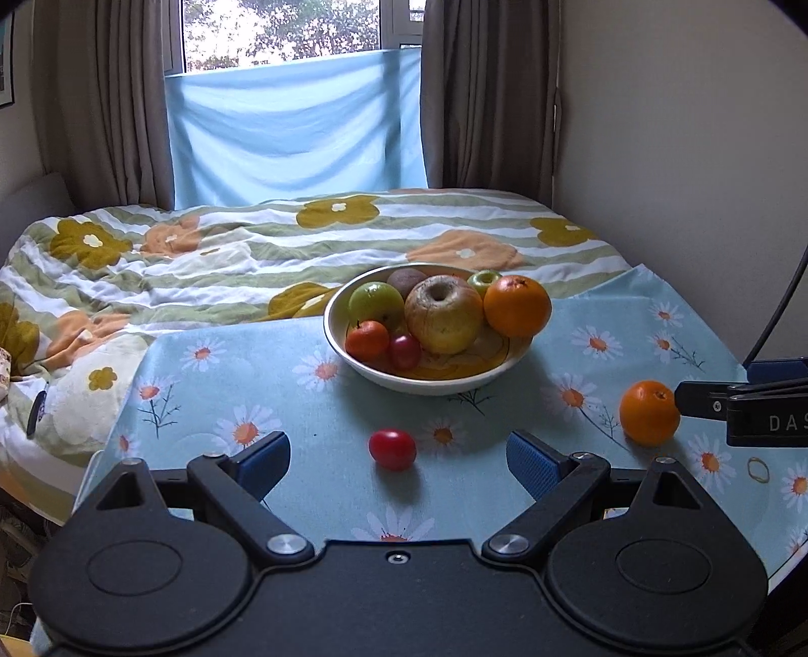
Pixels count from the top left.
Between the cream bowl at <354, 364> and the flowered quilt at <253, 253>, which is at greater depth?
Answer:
My answer is the flowered quilt.
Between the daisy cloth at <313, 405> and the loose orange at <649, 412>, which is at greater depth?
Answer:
My answer is the daisy cloth.
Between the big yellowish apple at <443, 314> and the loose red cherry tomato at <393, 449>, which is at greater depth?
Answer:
My answer is the big yellowish apple.
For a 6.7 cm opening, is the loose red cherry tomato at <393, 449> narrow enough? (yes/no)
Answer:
Yes
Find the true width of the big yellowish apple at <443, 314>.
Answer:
roughly 6.9 cm
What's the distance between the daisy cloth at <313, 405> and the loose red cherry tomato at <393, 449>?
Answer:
Around 9.4 cm.
